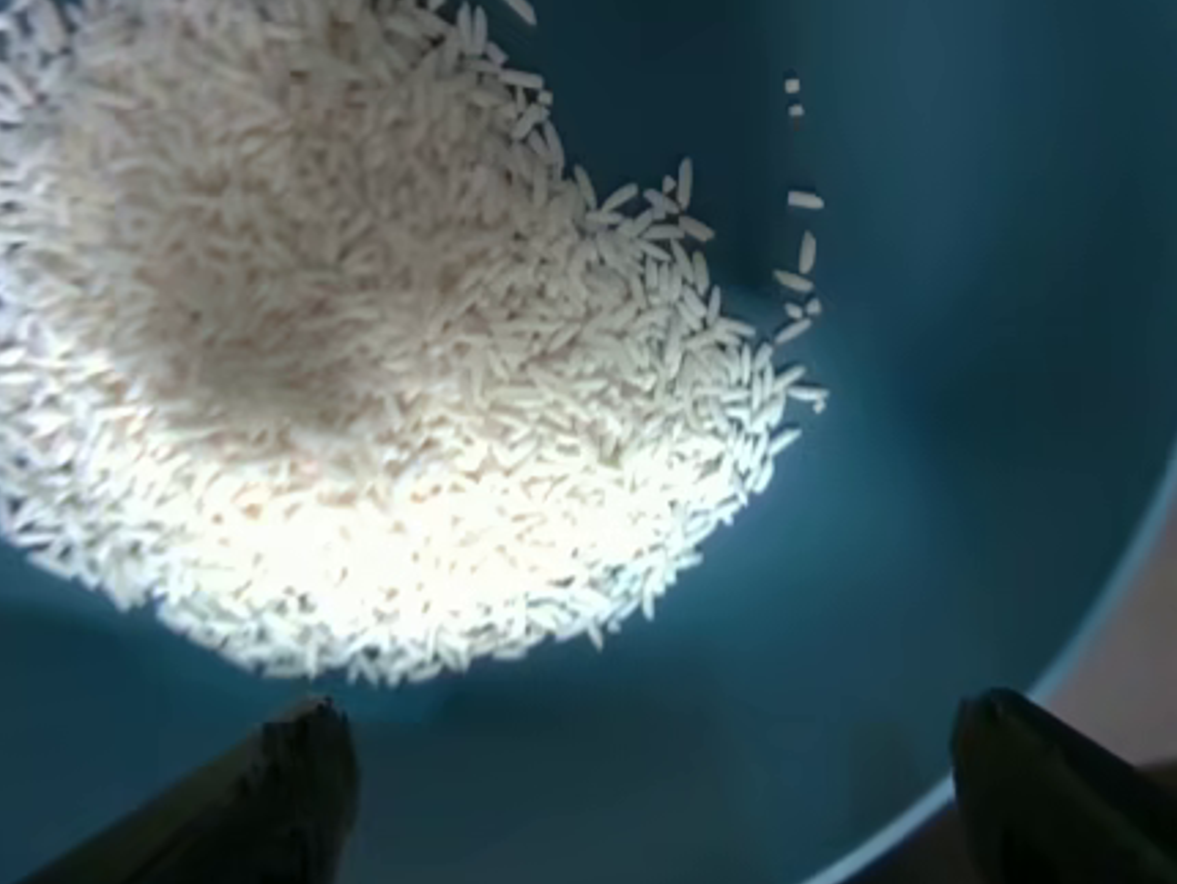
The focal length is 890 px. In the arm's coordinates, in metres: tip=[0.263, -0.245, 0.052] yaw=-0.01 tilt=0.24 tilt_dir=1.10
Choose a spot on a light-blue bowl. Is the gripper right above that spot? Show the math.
Light-blue bowl: at (674, 778)
Going straight down, the gripper lands at: (605, 551)
Gap right in the picture ≈ 0.009 m
Gap up in the picture ≈ -0.027 m
Picture right, in the arm's axes = (cos(yaw), sin(yaw)) = (cos(-0.01), sin(-0.01)) = (1.000, -0.010)
Picture up, in the arm's axes = (-sin(yaw), cos(yaw)) = (0.010, 1.000)
Move = gap right × picture right + gap up × picture up = 0.009 × (1.000, -0.010) + (-0.027) × (0.010, 1.000) = (0.009, -0.027) m
Goal = tip + move = (0.263, -0.245) + (0.009, -0.027) = (0.272, -0.272) m
Distance to move = √(0.009² + (-0.027)²) = 0.028 m
Lined up (within 0.02 m)? 0.028 ≥ 0.02, so no
